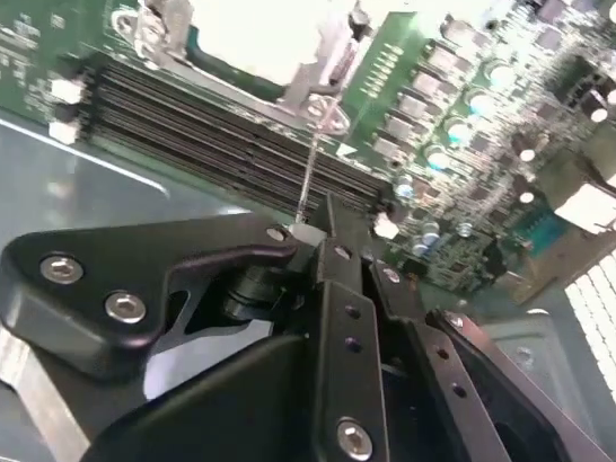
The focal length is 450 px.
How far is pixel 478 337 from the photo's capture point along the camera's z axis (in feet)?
0.367

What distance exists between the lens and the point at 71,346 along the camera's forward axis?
6.4cm

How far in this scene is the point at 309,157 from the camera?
20.8cm

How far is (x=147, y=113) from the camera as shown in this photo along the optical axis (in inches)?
7.85

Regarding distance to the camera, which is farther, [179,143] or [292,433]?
[179,143]

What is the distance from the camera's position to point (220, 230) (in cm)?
10.0

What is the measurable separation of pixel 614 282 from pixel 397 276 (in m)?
0.106

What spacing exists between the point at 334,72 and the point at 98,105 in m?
0.105

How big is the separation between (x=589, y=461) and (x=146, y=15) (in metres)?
0.191

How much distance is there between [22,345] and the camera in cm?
6.7

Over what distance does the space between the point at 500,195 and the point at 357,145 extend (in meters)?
0.073

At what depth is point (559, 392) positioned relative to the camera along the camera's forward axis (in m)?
0.171

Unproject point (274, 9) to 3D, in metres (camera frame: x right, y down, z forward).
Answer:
(-0.012, -0.079, 0.161)

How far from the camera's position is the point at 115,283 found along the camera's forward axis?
0.237 feet

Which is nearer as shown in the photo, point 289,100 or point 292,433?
point 292,433

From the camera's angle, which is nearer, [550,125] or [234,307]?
[234,307]

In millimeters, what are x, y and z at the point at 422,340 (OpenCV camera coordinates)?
(24, 23, 94)
